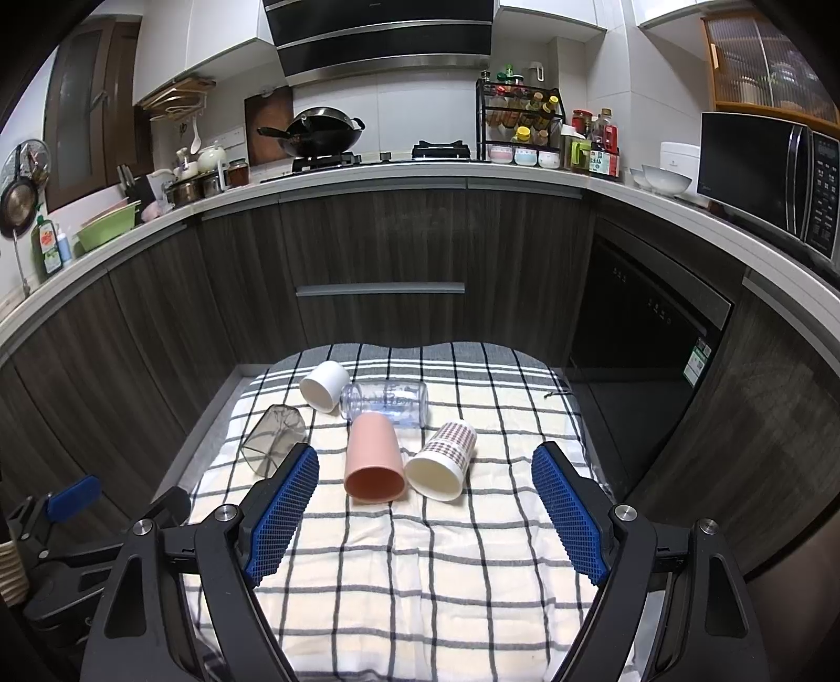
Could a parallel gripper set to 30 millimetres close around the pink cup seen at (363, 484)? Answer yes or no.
no
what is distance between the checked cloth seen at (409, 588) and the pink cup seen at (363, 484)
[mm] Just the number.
142
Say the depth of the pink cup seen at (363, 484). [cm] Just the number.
37.3
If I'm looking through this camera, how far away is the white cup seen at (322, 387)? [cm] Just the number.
46.9
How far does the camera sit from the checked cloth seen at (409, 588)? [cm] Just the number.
27.9
